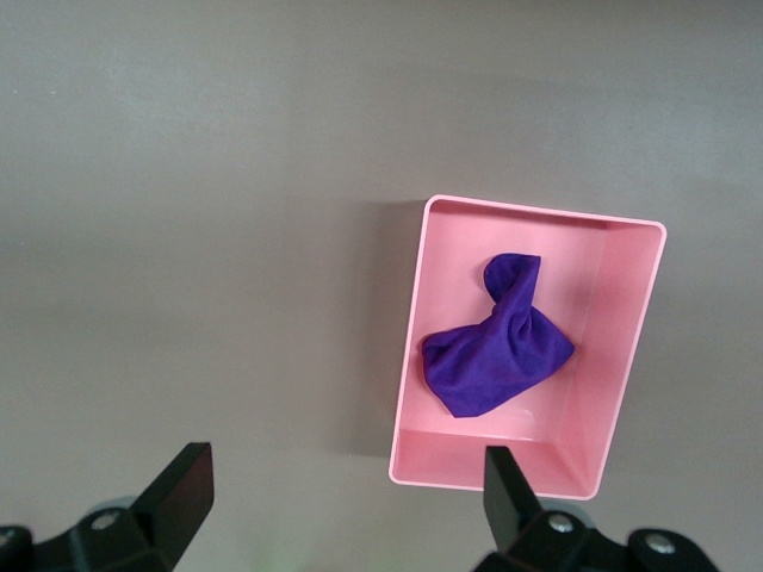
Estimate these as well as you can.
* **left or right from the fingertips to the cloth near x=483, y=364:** Right
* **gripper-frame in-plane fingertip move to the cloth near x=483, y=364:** 13.1 cm right, 7.5 cm down
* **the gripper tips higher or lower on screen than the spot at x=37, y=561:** Higher
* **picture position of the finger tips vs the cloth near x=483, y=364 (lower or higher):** Lower
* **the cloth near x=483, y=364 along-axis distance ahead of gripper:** 37.5 cm
